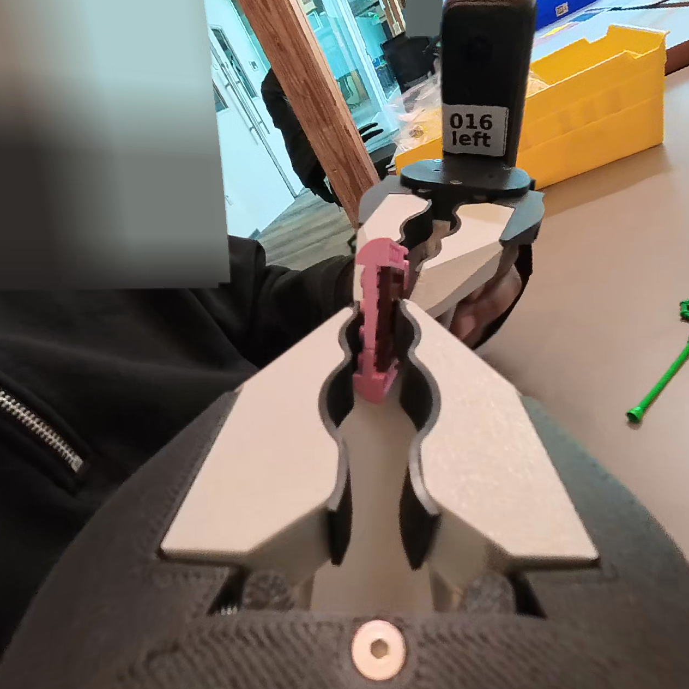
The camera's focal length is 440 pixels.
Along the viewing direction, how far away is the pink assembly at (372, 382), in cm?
13.8
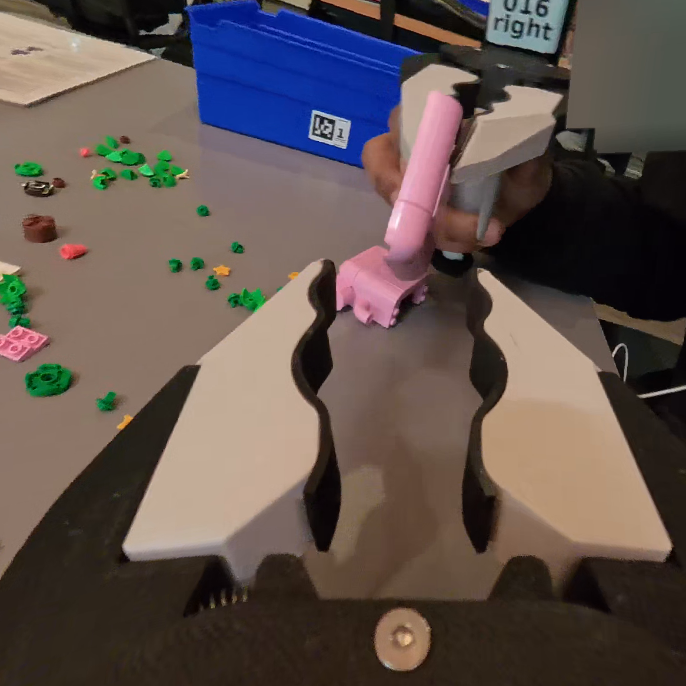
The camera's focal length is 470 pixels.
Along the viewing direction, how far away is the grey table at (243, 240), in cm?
35.3
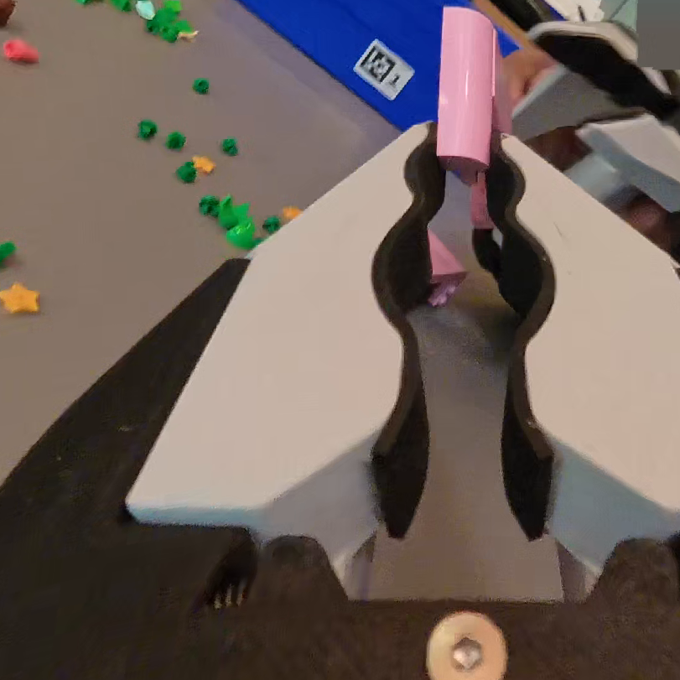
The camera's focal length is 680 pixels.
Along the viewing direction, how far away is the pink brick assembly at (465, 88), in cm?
12.2
